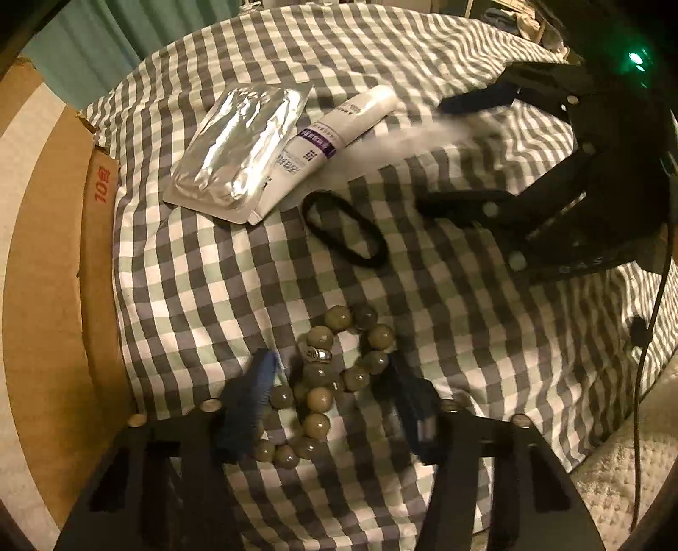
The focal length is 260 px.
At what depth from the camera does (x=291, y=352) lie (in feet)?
0.372

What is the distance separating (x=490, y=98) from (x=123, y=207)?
0.250m

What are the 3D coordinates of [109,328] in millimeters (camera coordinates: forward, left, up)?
(101, 114, -20)

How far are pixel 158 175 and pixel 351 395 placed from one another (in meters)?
0.173

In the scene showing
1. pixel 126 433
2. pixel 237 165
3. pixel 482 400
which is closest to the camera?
pixel 126 433

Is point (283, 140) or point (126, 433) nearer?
point (126, 433)

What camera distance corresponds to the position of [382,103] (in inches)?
5.13

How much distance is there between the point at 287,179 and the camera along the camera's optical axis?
12.9cm

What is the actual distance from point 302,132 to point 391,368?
5.08 inches

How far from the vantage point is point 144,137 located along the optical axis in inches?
5.45

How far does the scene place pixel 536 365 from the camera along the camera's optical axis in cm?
10.0

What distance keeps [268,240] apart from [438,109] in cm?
14.4

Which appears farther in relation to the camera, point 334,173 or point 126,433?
point 334,173

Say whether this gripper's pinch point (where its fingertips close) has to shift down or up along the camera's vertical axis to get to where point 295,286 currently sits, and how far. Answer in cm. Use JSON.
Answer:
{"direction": "up", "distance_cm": 3.7}

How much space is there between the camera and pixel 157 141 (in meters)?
0.138

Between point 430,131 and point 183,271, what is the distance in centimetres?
16.5

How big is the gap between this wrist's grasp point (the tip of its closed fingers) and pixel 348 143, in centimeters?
11.9

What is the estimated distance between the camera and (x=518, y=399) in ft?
0.325

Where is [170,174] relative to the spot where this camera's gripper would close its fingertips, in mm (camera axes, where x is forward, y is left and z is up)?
(2, 99, 108)

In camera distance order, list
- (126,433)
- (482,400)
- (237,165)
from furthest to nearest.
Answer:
(237,165)
(482,400)
(126,433)

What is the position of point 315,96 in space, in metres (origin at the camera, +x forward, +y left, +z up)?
(0.136, 0.008, 0.126)

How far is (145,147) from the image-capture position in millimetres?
138

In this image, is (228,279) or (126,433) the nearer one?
(126,433)

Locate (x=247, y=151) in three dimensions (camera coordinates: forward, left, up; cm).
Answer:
(12.7, 4.5, 7.8)

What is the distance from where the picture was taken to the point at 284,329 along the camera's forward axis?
4.53 inches

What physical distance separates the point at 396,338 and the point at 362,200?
2.75 inches

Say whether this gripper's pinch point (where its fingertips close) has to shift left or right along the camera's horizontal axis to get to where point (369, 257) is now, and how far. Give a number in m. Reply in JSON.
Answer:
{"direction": "right", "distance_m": 0.020}
